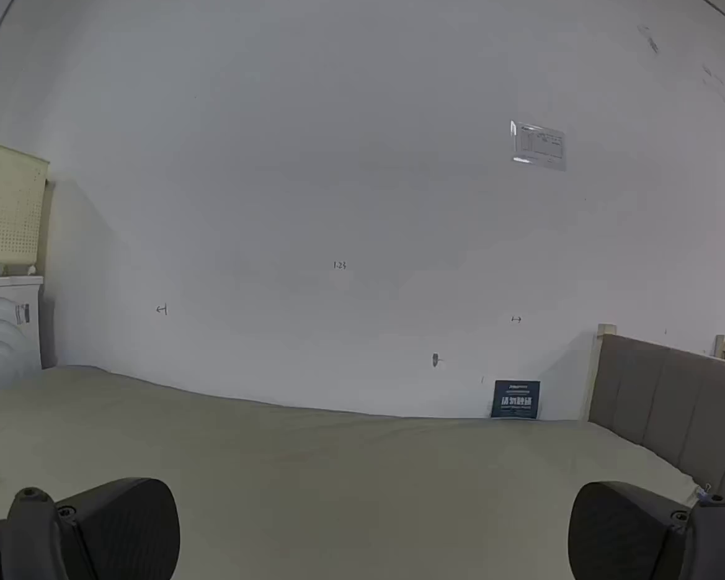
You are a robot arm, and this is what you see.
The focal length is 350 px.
Prompt: Camera distance of the point at (270, 329) (cm)?
Response: 113.0 centimetres

Prompt: i need the depth for the point at (167, 77)
[cm]
Response: 113.1 centimetres

Prompt: depth of the point at (372, 60)
[cm]
Response: 111.5 centimetres

